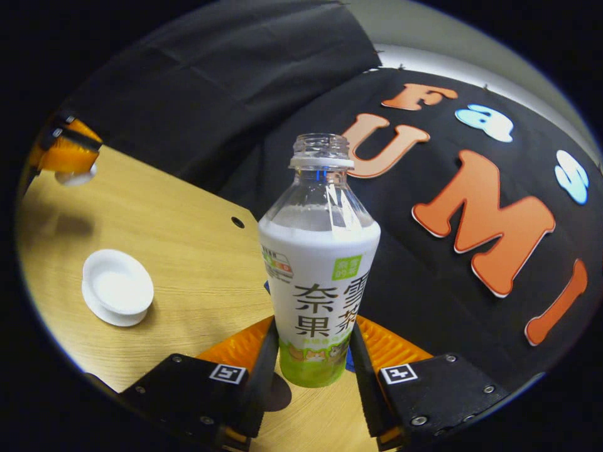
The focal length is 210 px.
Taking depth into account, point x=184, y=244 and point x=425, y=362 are 451 millimetres apart.
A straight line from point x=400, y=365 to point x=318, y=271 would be 68 millimetres long.
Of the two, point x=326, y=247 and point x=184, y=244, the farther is point x=184, y=244.
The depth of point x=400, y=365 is 64 millimetres.
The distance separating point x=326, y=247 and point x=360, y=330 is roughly 83 millimetres.
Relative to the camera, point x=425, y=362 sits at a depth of 56 millimetres.
